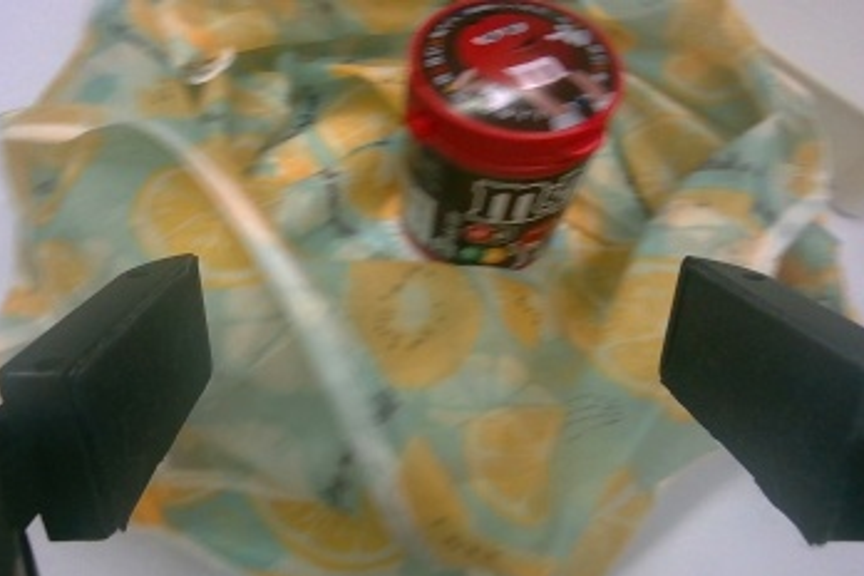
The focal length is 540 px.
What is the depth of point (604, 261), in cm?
20.9
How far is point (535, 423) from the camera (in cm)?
15.8
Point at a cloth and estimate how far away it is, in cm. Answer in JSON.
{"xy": [366, 497], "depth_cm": 12.4}
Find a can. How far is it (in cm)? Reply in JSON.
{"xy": [515, 90], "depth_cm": 15.2}
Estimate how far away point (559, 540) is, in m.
0.12
